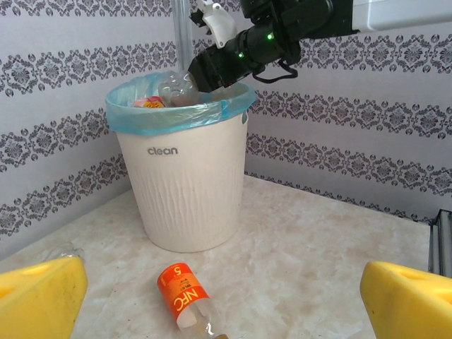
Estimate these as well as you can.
Query: How big is the gap between the gripper tips and the orange-label bottle at (179, 286) (cm)?
Result: 35.0cm.
Query: Determine whether the round cream-white bin at (186, 169) is positioned to the right of the gripper in the frame. (Y/N)
Result: N.
Query: Forward distance along the gripper's axis, fingertips to the round cream-white bin at (186, 169) (cm)?
Result: 34.0cm.
